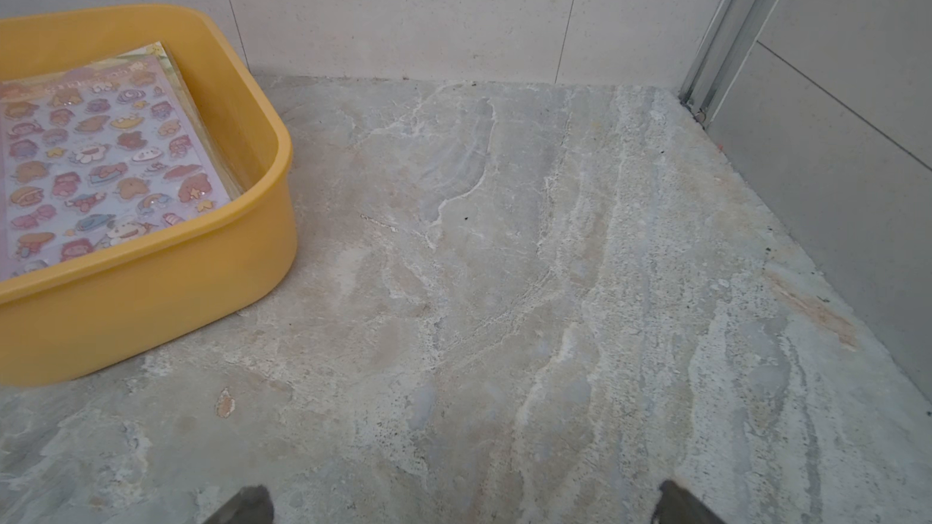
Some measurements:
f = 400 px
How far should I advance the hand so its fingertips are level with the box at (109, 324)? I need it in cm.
7.7 centimeters
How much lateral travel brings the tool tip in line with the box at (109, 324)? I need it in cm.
14.8 centimeters to the left
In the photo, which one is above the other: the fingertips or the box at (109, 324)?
the box at (109, 324)
